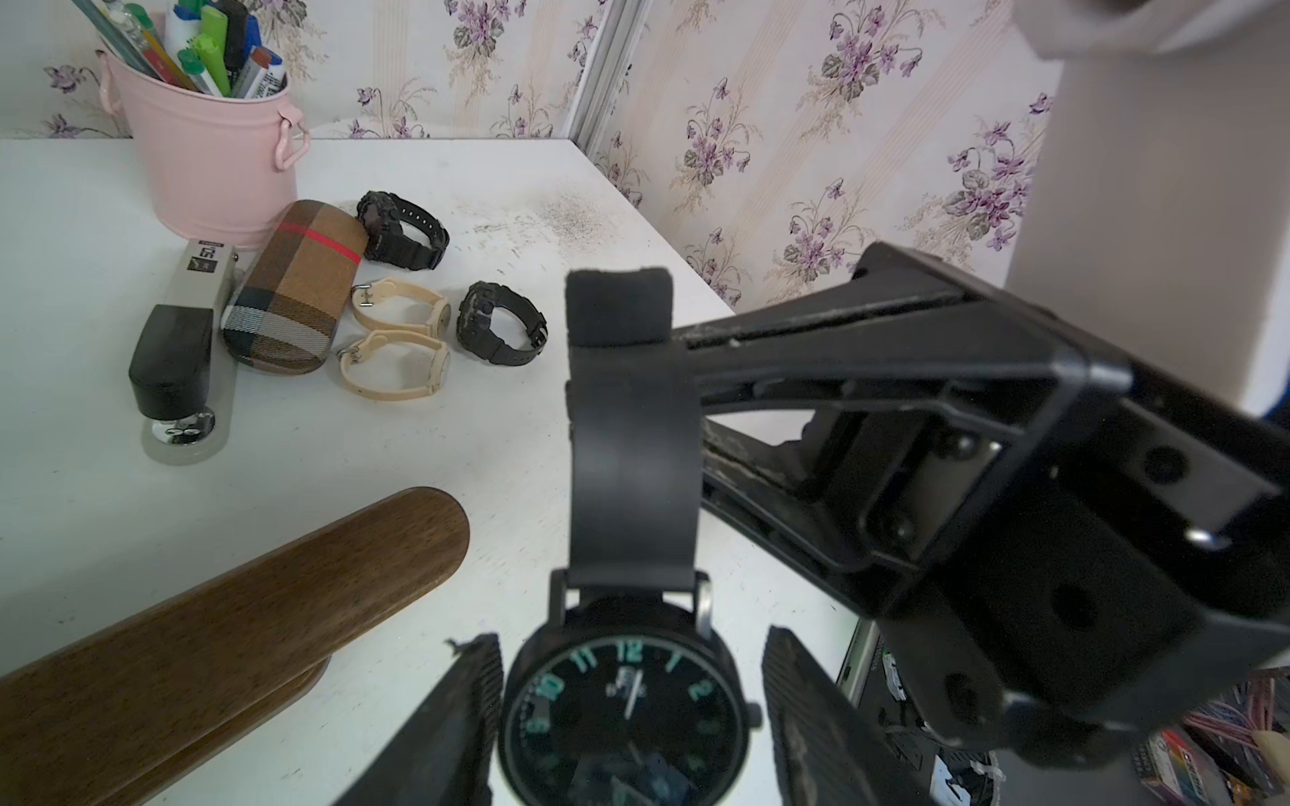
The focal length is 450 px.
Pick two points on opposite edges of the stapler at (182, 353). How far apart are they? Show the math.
Actual size ≈ 12.9 cm
Edge pixels: (182, 463), (183, 255)
Size in the image = √((183 − 182)² + (463 − 255)²) = 208 px
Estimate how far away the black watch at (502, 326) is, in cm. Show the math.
Actual size ≈ 8.4 cm
Edge pixels: (460, 304), (542, 348)
Size in the image = √((542 − 460)² + (348 − 304)²) = 93 px
Depth = focal length × actual size ÷ size in the image = 450 × 8.4 ÷ 93 = 40.6 cm
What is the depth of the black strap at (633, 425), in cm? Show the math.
Actual size ≈ 5.0 cm
Edge pixels: (633, 273), (635, 591)
Size in the image = √((635 − 633)² + (591 − 273)²) = 318 px
Depth = focal length × actual size ÷ size in the image = 450 × 5.0 ÷ 318 = 7.1 cm
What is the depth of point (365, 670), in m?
0.253
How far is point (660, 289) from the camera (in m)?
0.082
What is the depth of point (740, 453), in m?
0.113
